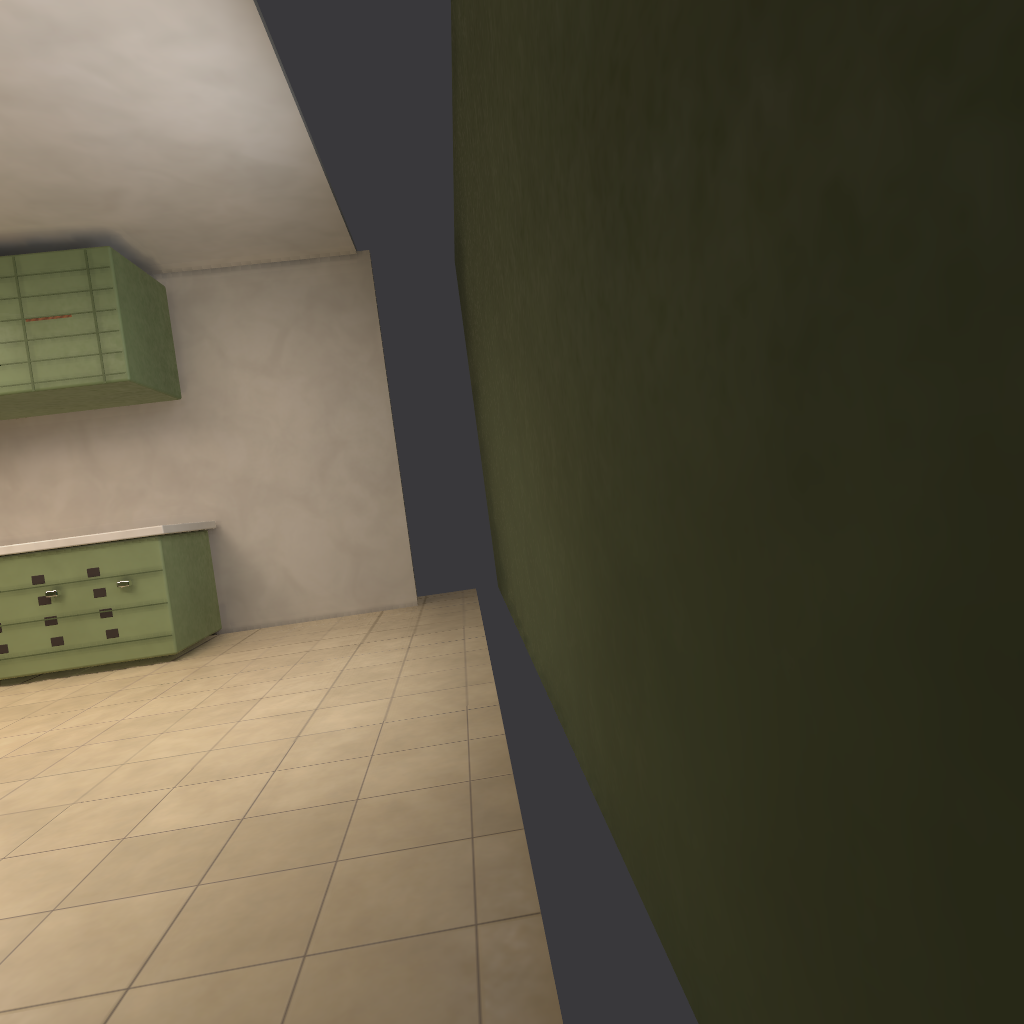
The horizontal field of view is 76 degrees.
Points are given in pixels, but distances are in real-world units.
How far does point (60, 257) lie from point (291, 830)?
4.288m

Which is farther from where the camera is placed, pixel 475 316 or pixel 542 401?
pixel 475 316

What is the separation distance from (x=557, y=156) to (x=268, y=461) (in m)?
4.664

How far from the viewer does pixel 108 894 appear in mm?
1579

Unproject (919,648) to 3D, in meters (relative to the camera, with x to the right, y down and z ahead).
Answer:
(0.237, 0.079, 0.381)

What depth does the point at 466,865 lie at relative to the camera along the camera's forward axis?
150.0cm

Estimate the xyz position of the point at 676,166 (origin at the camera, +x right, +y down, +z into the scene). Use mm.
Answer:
(160, -336, 639)

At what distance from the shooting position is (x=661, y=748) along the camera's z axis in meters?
0.990

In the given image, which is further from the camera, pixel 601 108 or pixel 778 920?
pixel 601 108

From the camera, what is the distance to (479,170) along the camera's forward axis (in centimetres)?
255.8

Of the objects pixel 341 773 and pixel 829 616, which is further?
pixel 341 773

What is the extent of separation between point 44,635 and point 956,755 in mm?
5216

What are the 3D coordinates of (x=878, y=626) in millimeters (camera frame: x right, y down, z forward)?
(233, 73, 417)

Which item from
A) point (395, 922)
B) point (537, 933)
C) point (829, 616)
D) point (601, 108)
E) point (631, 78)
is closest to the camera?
point (829, 616)

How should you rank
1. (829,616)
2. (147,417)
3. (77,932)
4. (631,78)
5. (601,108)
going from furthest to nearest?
(147,417), (77,932), (601,108), (631,78), (829,616)

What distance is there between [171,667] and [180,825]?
2.640 m

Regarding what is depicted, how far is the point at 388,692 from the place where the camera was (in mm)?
2996

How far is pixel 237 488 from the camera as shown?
531.7cm

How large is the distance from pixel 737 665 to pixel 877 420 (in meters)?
0.335

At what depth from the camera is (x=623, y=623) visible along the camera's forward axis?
1.130 metres

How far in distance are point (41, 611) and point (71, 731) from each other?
1.692 meters

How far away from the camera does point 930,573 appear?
1.193ft

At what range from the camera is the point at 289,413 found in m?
5.340
